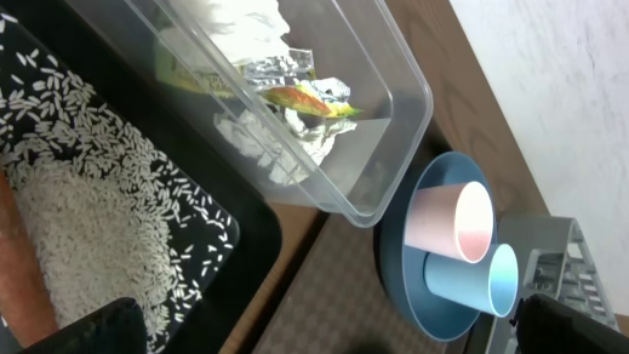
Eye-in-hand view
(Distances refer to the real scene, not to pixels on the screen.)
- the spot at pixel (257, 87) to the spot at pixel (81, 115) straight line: 10.7 centimeters
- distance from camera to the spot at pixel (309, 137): 30.2 centimeters
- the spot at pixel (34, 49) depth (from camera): 21.6 centimeters
